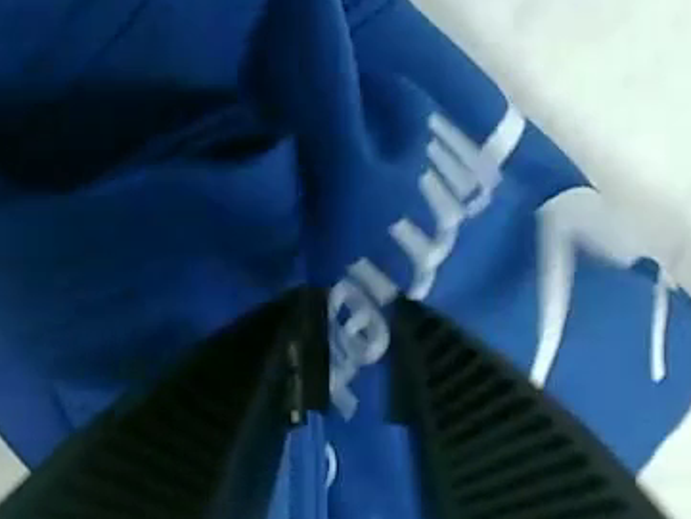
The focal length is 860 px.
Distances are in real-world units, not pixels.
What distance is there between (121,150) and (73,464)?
0.06m

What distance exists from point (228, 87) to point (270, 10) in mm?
15

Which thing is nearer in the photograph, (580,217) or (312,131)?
(312,131)

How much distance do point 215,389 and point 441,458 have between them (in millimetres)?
31

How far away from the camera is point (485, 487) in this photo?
3.68 inches

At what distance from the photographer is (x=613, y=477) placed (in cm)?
9.4

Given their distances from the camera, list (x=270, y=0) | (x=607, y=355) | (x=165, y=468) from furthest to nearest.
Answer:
1. (x=607, y=355)
2. (x=270, y=0)
3. (x=165, y=468)

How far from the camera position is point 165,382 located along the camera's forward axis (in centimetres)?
11.3

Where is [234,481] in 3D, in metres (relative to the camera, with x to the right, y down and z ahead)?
(-0.012, 0.024, 0.097)

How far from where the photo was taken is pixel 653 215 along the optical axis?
17.6cm

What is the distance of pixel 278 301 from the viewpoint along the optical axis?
13.3cm

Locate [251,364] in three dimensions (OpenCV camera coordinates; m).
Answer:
(-0.013, 0.014, 0.118)

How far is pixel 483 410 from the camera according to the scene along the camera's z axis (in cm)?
10.7

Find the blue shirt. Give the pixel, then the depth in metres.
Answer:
[113,102], 0.142 metres

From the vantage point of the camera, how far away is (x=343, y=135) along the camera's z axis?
0.445 ft

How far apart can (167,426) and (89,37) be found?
0.220 feet

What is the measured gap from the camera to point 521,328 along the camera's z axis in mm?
154

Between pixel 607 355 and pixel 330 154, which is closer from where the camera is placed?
pixel 330 154
